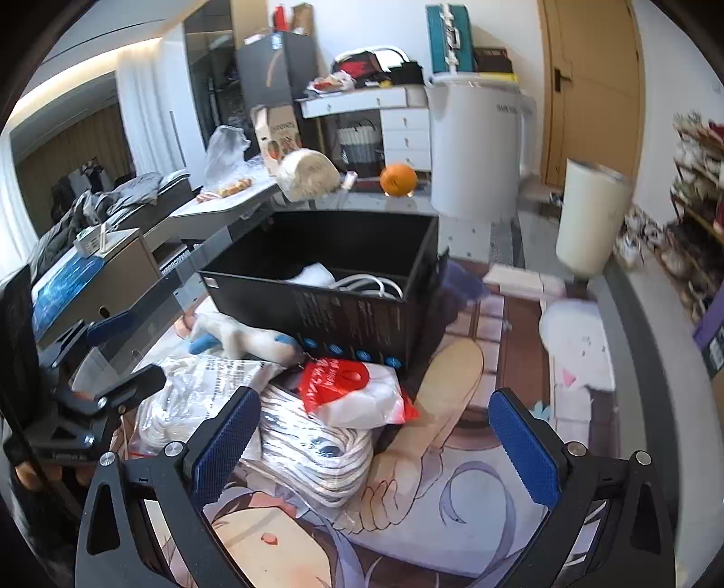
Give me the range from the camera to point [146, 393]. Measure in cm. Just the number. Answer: 12.2
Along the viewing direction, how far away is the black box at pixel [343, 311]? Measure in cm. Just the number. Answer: 16.6
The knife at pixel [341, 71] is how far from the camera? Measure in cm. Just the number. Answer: no knife in this image
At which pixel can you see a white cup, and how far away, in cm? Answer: [588, 217], 21.5 cm
